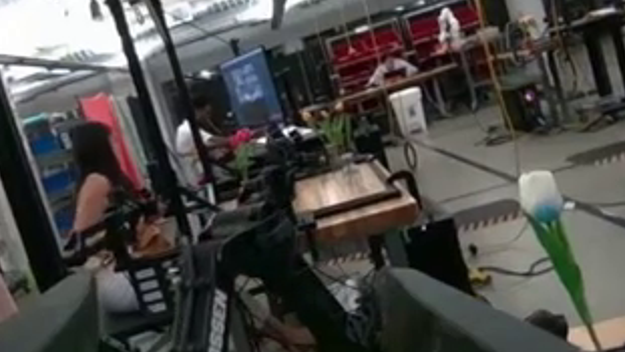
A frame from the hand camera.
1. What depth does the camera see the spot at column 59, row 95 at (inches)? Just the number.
210.3
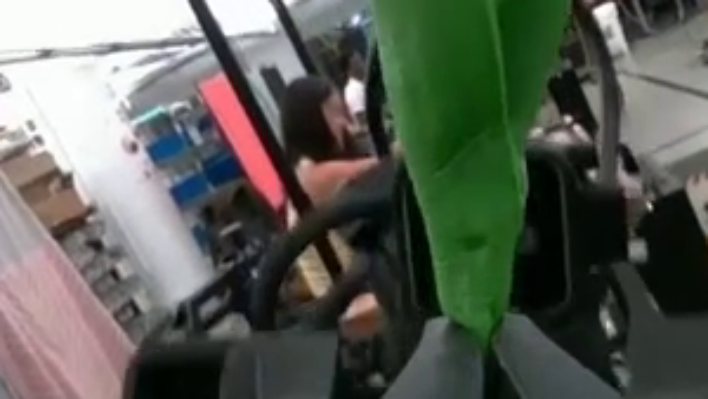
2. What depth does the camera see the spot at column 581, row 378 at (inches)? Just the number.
3.1
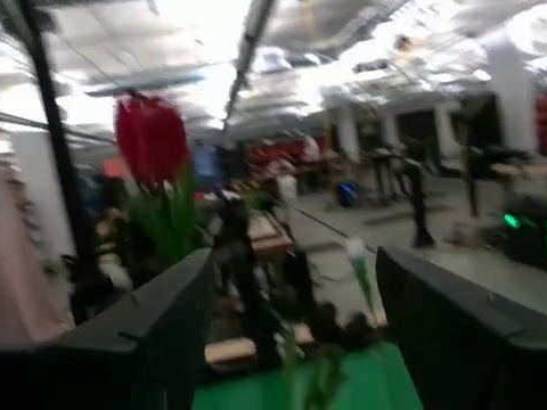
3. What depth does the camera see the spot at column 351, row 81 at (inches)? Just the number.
227.7
